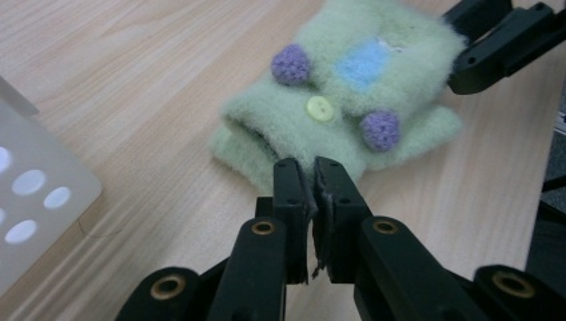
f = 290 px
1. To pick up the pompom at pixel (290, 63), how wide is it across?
Roughly 1.3 centimetres
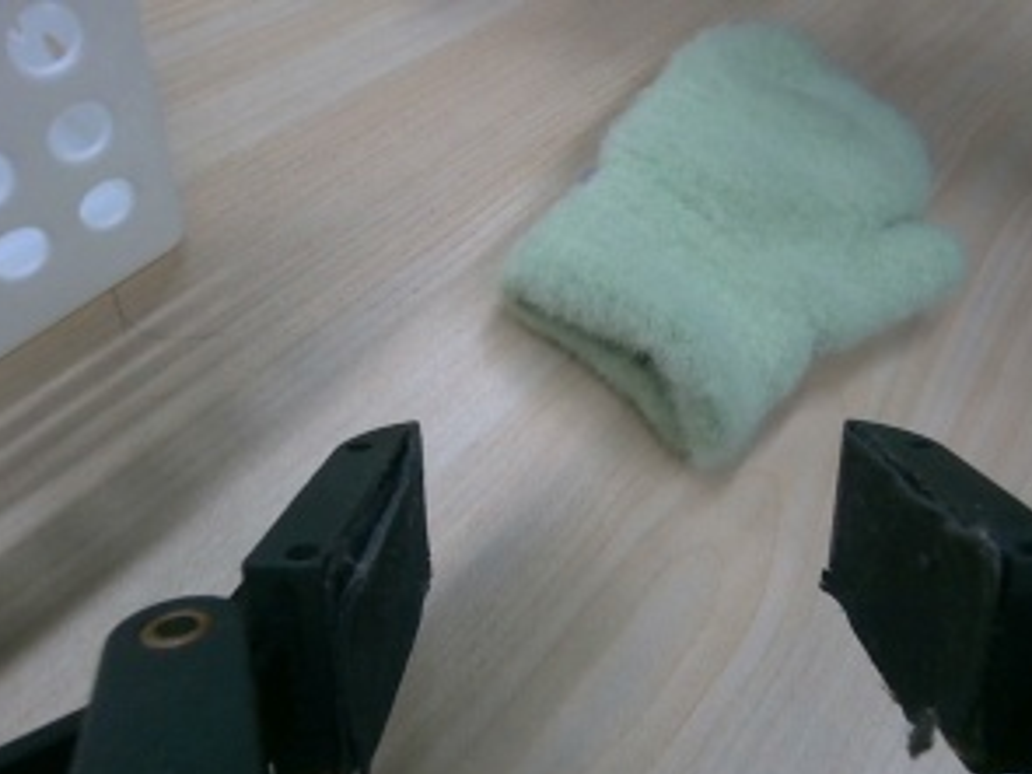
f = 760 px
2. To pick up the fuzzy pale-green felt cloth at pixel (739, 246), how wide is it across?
Roughly 6.9 centimetres
